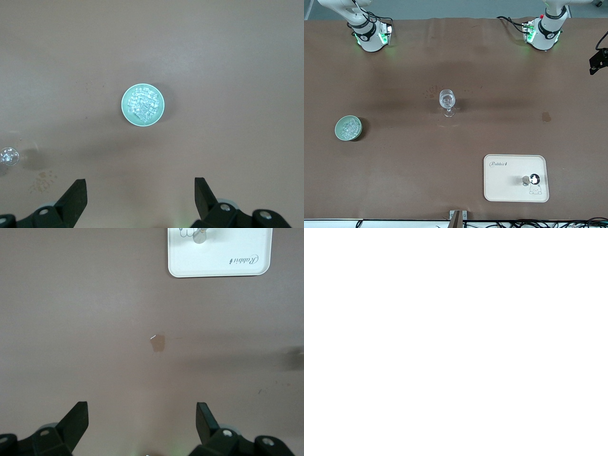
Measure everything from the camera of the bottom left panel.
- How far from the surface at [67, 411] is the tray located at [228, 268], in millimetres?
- 738 millimetres
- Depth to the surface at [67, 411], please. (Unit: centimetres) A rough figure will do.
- 67 centimetres
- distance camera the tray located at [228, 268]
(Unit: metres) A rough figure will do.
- 0.57 metres
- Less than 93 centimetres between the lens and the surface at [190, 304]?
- Yes
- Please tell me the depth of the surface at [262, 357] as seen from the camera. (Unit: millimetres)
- 609 millimetres
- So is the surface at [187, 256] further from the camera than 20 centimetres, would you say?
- Yes
